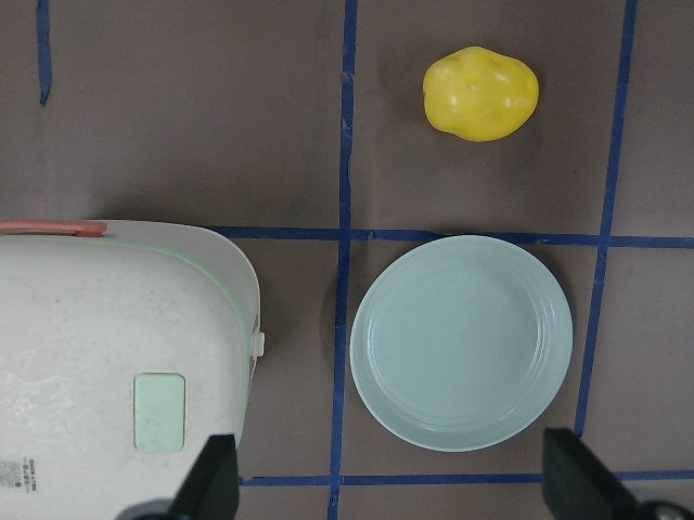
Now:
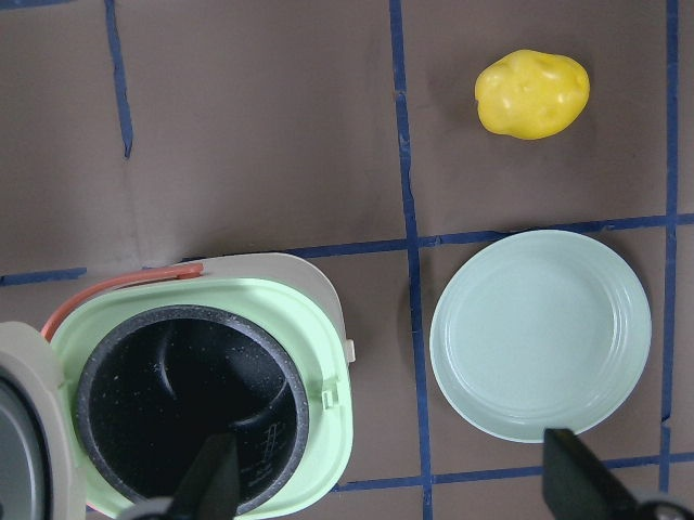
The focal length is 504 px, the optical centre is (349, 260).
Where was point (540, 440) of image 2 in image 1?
[453, 449]
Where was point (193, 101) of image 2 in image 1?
[123, 53]
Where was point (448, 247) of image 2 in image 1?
[380, 243]
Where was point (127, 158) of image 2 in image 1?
[43, 106]
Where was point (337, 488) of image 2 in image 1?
[241, 481]
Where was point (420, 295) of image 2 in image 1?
[347, 289]
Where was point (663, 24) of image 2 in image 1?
[618, 43]
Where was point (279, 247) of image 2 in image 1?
[201, 222]
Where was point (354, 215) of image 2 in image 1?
[286, 197]
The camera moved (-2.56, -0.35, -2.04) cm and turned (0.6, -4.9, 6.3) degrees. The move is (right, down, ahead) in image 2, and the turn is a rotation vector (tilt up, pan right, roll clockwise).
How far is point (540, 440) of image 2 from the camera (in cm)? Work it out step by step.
Match in image 1: (453, 449)
Lens distortion: small
With the camera's turn undone = (453, 449) rotated by (-0.6, 4.9, -6.3) degrees = (520, 444)
Parallax in x = 520 - 540 = -20 px
Pixels from centre = 520 - 349 = 171 px
Depth = (focal length * move right - pixels from centre * move ahead) / parallax = (504 * (-2.56) - 171 * (-2.04)) / (-20) = (-1290.24 - (-348.84)) / (-20) = -941.4 / (-20) = 47.1 cm
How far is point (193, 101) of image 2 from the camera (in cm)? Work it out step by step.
Match in image 1: (123, 53)
Lens distortion: small
With the camera's turn undone = (123, 53) rotated by (-0.6, 4.9, -6.3) degrees = (154, 89)
Parallax in x = 154 - 193 = -39 px
Pixels from centre = 154 - 349 = -195 px
Depth = (focal length * move right - pixels from centre * move ahead) / parallax = (504 * (-2.56) - (-195) * (-2.04)) / (-39) = (-1290.24 - 397.8) / (-39) = -1688.04 / (-39) = 43.3 cm
